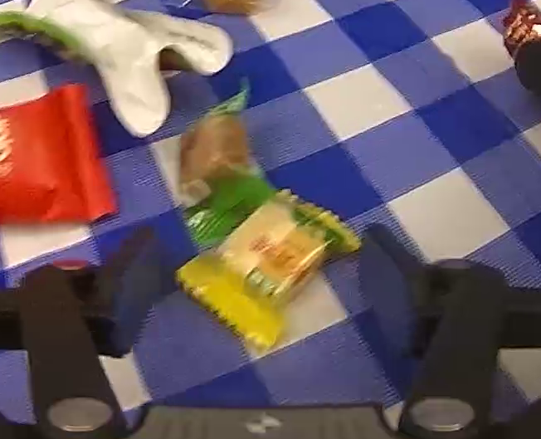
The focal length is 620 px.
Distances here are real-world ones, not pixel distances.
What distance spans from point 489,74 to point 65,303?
17.6 centimetres

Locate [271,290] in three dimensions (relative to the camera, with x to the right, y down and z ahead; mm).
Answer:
(0, 18, 158)

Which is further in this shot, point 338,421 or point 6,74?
point 6,74

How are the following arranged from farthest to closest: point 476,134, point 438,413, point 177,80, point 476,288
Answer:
point 177,80 → point 476,134 → point 476,288 → point 438,413

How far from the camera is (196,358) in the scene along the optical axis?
159mm

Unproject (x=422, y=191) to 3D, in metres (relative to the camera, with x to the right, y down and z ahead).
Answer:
(0.046, -0.008, 0.186)

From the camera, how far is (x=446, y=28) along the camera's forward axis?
0.225 meters

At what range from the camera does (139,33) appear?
0.634ft

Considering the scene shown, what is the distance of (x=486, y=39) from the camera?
221mm

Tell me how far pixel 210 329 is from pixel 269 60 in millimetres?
105

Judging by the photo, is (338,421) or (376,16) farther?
(376,16)

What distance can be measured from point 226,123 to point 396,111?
6.2 cm

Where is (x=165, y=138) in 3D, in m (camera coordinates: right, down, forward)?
(-0.035, -0.026, 0.201)

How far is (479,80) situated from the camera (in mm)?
209

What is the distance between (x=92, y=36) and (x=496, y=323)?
165mm

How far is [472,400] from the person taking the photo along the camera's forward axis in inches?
2.65

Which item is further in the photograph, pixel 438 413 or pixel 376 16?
pixel 376 16

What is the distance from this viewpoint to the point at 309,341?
161 millimetres

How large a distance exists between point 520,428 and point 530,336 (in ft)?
0.104

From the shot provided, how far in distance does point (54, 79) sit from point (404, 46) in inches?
5.20

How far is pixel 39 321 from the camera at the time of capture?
0.084m

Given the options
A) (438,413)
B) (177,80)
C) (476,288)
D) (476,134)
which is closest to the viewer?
(438,413)

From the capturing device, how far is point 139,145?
0.652 feet
